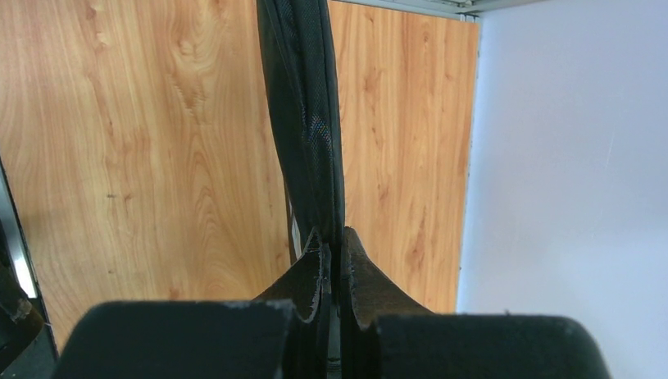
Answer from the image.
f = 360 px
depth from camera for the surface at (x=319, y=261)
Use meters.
0.105m
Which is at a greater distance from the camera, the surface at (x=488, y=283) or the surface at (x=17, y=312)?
The surface at (x=488, y=283)
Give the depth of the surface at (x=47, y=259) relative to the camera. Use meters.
0.342m
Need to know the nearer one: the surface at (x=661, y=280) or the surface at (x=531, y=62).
The surface at (x=661, y=280)
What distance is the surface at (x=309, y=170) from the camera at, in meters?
0.122m
